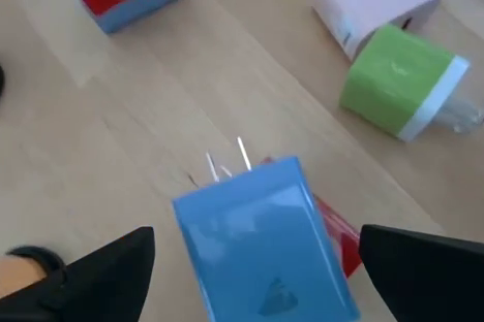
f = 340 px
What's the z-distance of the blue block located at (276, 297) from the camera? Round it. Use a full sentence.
The camera is separated from the blue block located at (276, 297) by 4 inches.
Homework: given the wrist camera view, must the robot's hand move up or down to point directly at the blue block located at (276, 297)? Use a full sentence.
In the gripper's camera frame, the direction toward the blue block located at (276, 297) is down.
